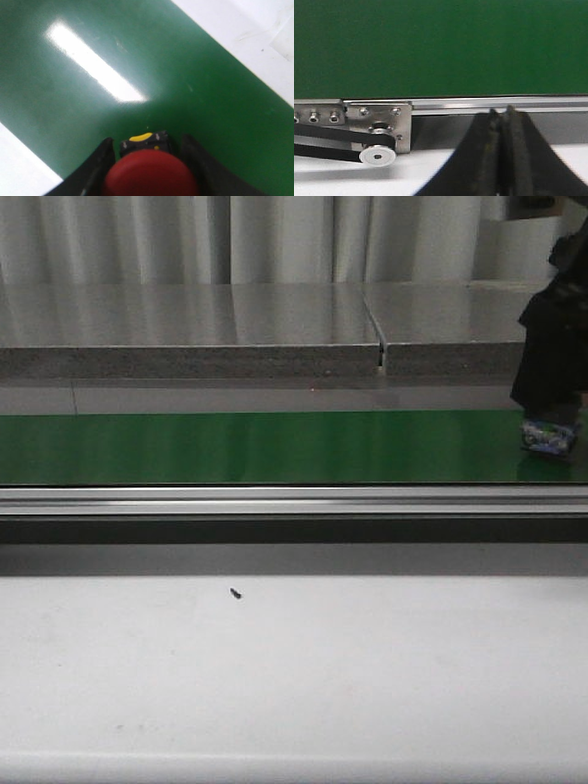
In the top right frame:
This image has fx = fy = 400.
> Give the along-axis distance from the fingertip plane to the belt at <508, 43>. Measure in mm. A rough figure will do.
280 mm
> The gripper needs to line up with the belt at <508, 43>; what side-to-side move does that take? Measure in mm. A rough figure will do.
12 mm to the right
